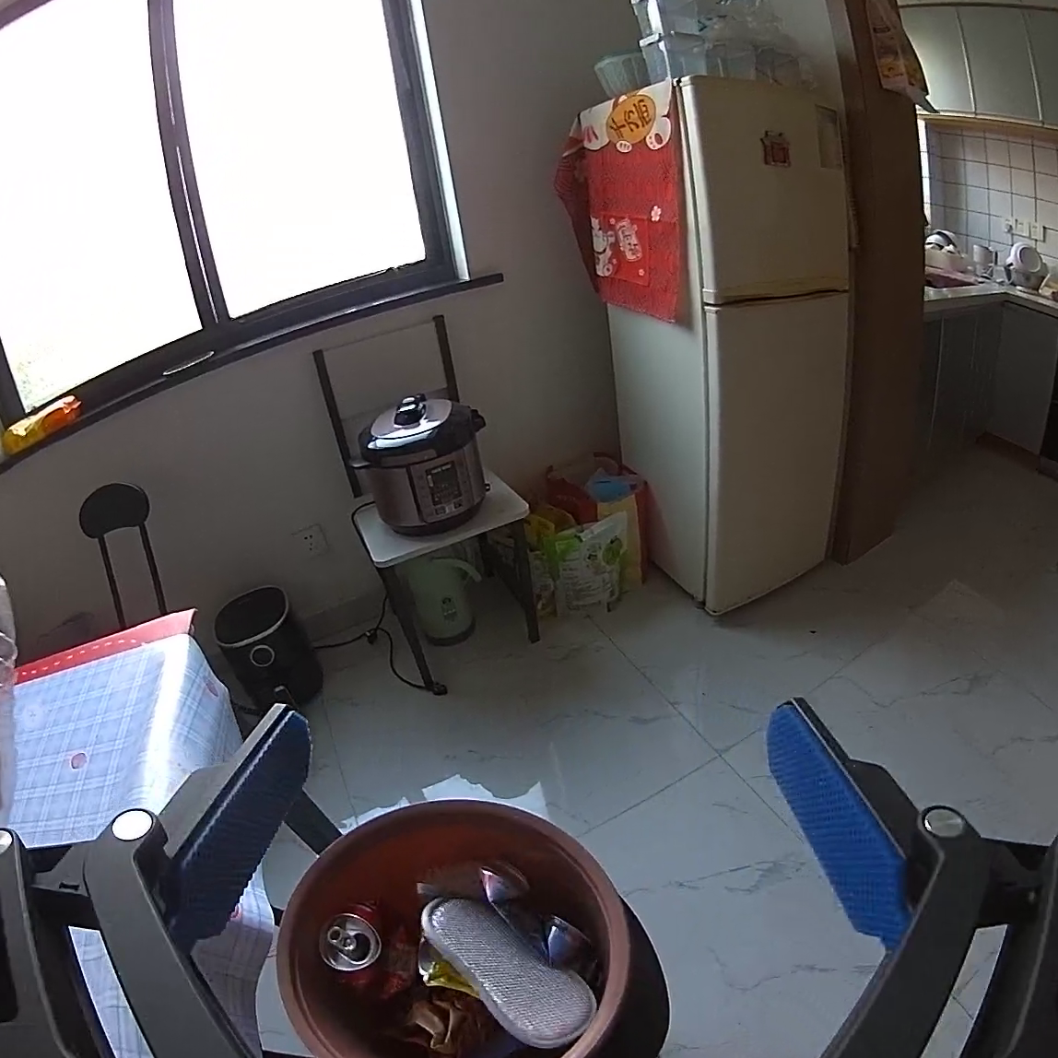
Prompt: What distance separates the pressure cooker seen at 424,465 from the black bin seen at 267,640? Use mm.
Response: Around 629 mm, point to point.

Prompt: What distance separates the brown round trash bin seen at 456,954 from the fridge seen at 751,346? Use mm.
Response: Around 1211 mm, point to point.

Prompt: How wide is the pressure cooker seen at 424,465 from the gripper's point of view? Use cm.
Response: Probably around 26.7 cm.

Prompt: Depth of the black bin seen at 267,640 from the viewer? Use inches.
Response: 52.4 in, roughly.

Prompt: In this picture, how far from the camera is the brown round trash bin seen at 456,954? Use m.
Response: Depth: 0.331 m.

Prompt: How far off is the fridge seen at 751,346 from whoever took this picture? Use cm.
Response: The camera is 113.5 cm from the fridge seen at 751,346.

